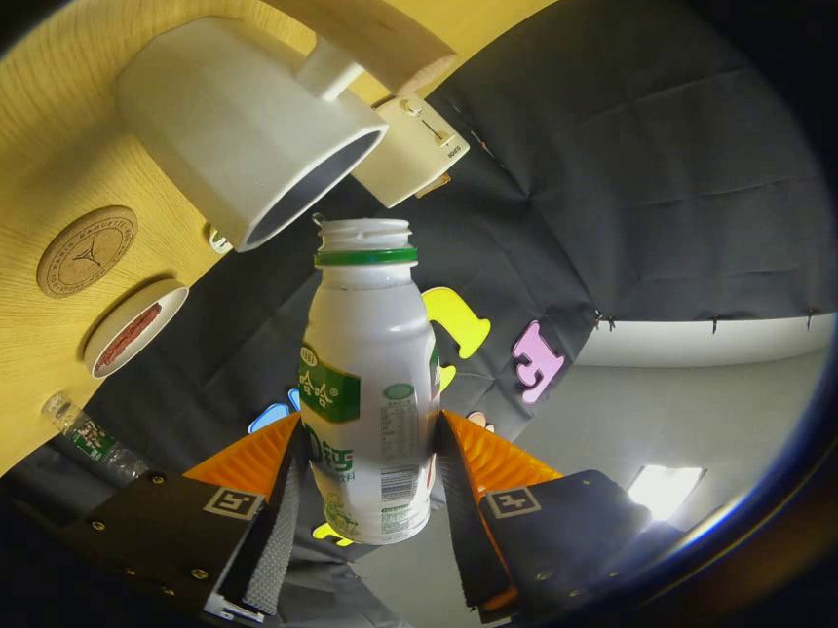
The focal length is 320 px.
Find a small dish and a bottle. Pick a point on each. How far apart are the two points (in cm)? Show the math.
Small dish: at (130, 319), depth ≈ 27.6 cm
Bottle: at (367, 371), depth ≈ 10.1 cm
Gap across the image ≈ 27.3 cm
Depth gap = 27.6 − 10.1 = 17.5 cm
Total distance = √(gap across the image² + depth gap²) = √(27.3² + 17.5²) = 32.4 cm
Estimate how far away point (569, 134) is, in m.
0.792
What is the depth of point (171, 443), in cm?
66.7
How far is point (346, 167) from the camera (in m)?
0.162
